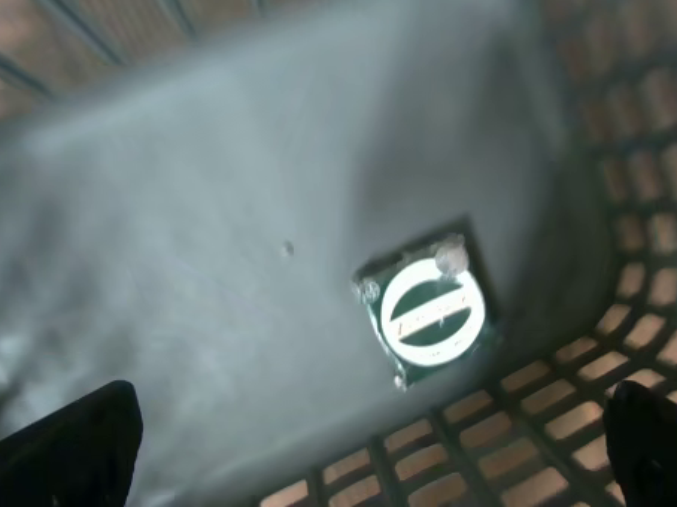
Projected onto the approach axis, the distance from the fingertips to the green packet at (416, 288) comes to 16.0 centimeters.
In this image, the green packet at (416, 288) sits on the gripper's right.
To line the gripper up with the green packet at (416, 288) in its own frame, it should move 2.7 centimeters to the right and 7.1 centimeters down.
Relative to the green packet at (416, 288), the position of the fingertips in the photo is lower.
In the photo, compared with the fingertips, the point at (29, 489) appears lower.
